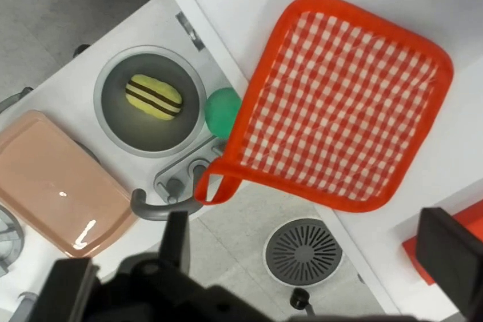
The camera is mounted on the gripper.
Q: Any idea how wide the red-checked pot holder located at (x=339, y=104) is?
A: 10.4 centimeters
Q: How far from the camera would you say the sink located at (x=110, y=124) is?
A: 61.6 centimeters
Q: Range to the red-checked pot holder located at (x=339, y=104)?
A: 23.0 centimeters
Q: If you measured straight from the red-checked pot holder located at (x=339, y=104) to the sink located at (x=110, y=124) with a ruler, what would you get?
A: 45.4 centimeters
